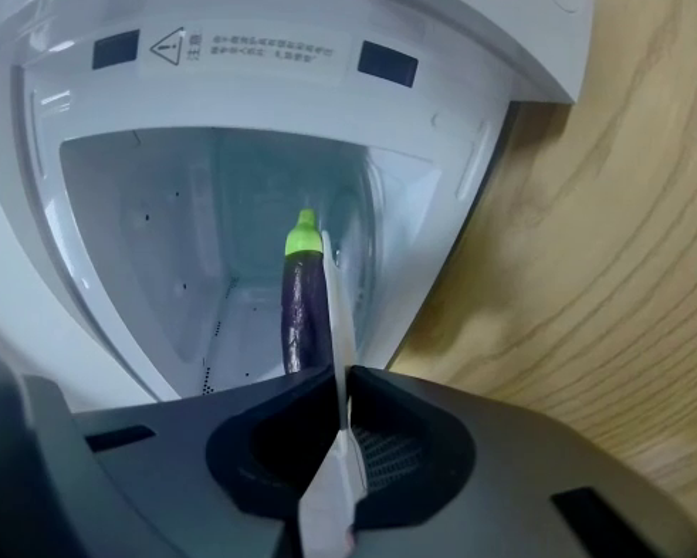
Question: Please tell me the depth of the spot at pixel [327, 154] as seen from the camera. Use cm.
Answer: 25.7

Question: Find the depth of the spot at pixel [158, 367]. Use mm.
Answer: 145

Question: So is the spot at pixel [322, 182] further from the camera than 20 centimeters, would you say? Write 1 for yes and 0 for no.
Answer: 1

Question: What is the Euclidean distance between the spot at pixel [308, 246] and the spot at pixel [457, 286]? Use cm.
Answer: 10.6

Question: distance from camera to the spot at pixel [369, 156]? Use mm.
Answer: 163

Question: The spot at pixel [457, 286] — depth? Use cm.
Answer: 14.3

